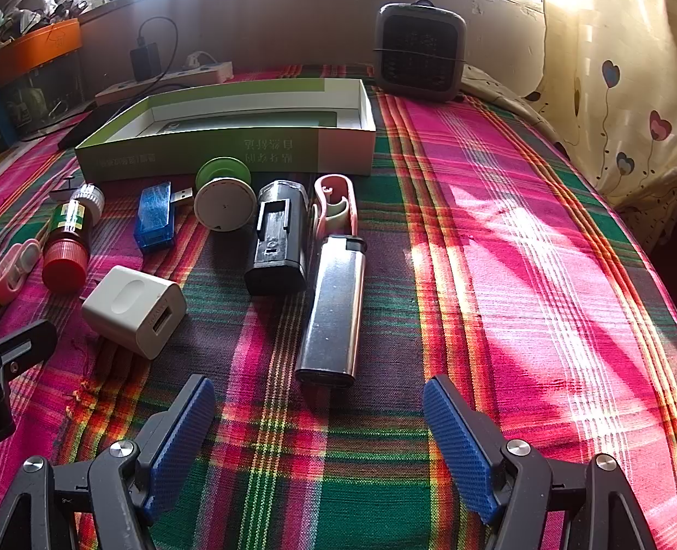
Report the point-to-point distance between the spot at pixel x=442, y=516 and the spot at pixel x=118, y=227.
A: 24 centimeters B: 12 centimeters

A

Report the point-to-point distance between the spot at pixel x=286, y=431 and the spot at pixel x=66, y=255.
A: 8 centimeters B: 26 centimeters C: 14 centimeters D: 4 centimeters

C

Report the point-to-point distance between the spot at pixel x=323, y=404 and the spot at pixel x=298, y=479. A rough figure will do.

3 centimeters

For this image, determine the depth of the spot at pixel x=442, y=516.
A: 14 centimeters B: 21 centimeters C: 9 centimeters D: 6 centimeters

C

Is the spot at pixel x=286, y=431 in excess of 27 centimeters from the lens?
A: Yes B: No

B

I need to know which of the spot at pixel x=66, y=255 and the spot at pixel x=420, y=496 is farther from the camera.
A: the spot at pixel x=420, y=496 B: the spot at pixel x=66, y=255

B

What's the distance to the spot at pixel x=323, y=404 from the camera position?
A: 12 centimeters B: 6 centimeters

A

